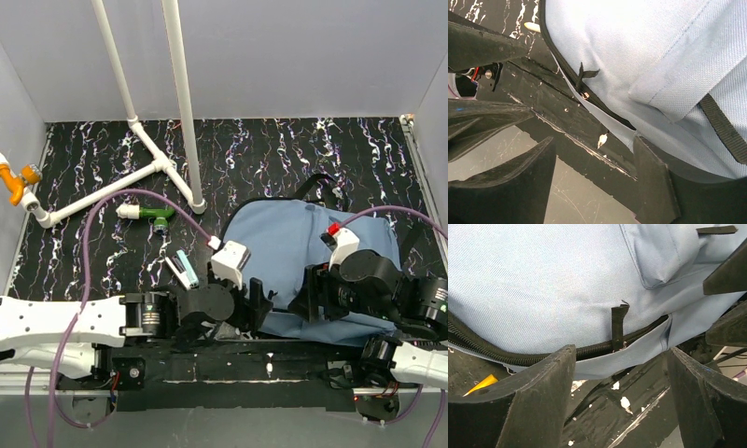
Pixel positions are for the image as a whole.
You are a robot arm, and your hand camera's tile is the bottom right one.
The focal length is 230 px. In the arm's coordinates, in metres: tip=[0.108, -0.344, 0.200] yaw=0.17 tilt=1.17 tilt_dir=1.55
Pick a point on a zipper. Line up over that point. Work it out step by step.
Zipper: pixel (474, 346)
Going straight down, the gripper lands at: (594, 360)
Gap right in the image ≈ -0.093 m
Gap up in the image ≈ 0.007 m
Image right, in the arm's axes = (cos(yaw), sin(yaw)) = (cos(0.17), sin(0.17)) = (0.986, 0.169)
Image up, in the arm's axes = (-sin(yaw), cos(yaw)) = (-0.169, 0.986)
Move = gap right × image right + gap up × image up = -0.093 × (0.986, 0.169) + 0.007 × (-0.169, 0.986) = (-0.093, -0.009) m
Target = tip + move = (0.108, -0.344) + (-0.093, -0.009) = (0.015, -0.353) m
Length of the move = √((-0.093)² + (-0.009)²) = 0.093 m
Lined up to begin with (within 0.02 m)? 0.093 ≥ 0.02, so no
